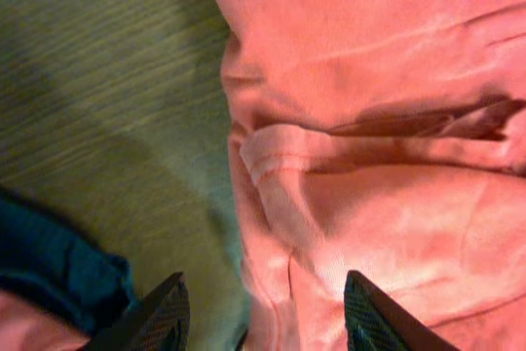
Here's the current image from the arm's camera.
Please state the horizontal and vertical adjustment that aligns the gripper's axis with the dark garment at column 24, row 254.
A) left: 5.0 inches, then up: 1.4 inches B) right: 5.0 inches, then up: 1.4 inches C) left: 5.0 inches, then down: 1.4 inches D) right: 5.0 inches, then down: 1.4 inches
C)
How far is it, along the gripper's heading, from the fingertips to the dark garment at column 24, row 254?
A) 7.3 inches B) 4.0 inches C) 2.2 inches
C)
